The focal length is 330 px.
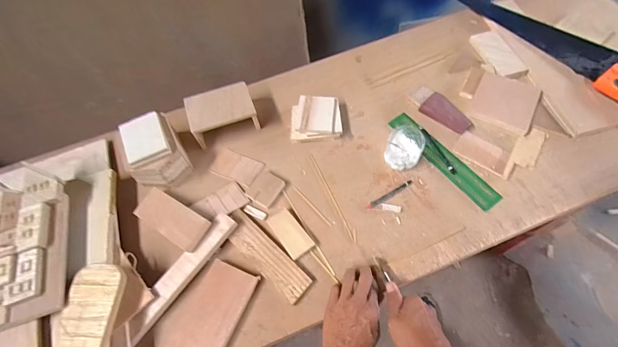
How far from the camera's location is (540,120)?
658mm

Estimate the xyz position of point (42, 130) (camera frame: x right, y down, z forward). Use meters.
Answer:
(-0.774, -0.124, 0.954)

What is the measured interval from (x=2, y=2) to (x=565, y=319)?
6.162 ft

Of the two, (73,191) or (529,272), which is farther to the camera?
(529,272)

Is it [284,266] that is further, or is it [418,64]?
[418,64]

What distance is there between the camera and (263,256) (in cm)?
56.9

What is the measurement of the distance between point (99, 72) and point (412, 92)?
0.81 meters

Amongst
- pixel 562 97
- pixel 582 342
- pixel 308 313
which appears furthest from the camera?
pixel 582 342

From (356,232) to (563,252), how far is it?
3.723 feet

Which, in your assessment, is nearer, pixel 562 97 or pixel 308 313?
pixel 308 313

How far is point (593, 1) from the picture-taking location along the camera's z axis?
2.580ft

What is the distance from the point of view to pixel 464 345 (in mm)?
1185

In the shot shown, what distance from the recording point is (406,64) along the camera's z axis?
757 millimetres

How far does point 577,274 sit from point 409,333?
1185 millimetres

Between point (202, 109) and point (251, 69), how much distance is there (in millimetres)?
390

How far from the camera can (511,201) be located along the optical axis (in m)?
0.59

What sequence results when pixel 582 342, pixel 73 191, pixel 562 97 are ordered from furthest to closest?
pixel 582 342, pixel 562 97, pixel 73 191

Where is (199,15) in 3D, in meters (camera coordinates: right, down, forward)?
(-0.295, -0.427, 0.887)

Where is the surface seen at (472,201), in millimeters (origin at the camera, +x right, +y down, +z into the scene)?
(300, 51, 603)

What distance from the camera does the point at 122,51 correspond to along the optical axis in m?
0.87

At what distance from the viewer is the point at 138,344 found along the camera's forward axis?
506 millimetres

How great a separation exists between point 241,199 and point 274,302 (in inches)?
7.76

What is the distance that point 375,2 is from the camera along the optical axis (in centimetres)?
107.5
